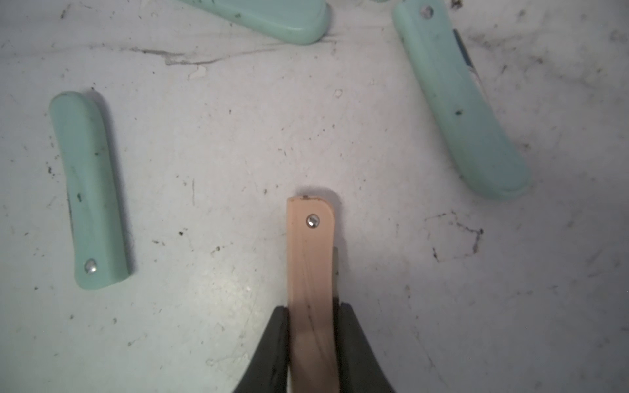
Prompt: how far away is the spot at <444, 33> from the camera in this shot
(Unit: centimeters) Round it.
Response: The depth is 10 centimeters.

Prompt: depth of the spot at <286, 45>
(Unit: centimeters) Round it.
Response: Around 11 centimeters.

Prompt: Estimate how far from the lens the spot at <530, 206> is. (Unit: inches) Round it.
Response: About 4 inches from the camera.

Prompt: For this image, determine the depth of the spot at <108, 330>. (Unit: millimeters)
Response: Looks like 107 millimeters.

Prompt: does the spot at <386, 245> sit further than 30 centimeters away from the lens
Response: no

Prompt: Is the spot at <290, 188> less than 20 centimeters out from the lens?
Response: yes

